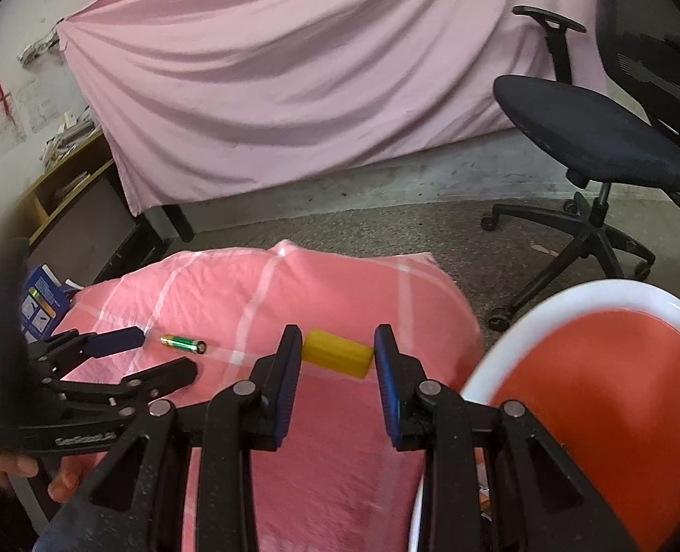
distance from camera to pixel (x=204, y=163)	34.0 inches
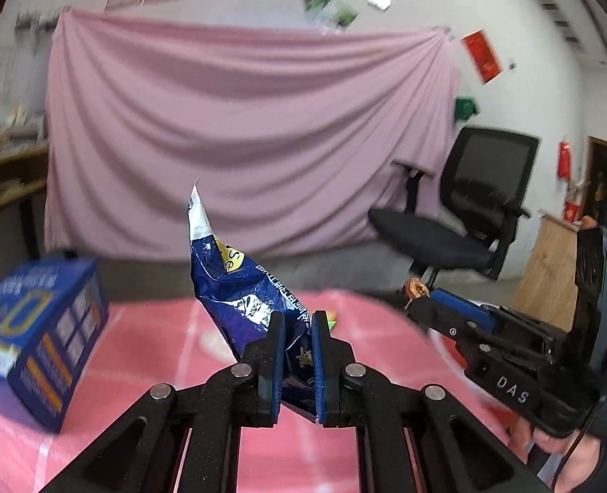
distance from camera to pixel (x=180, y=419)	2.2 inches
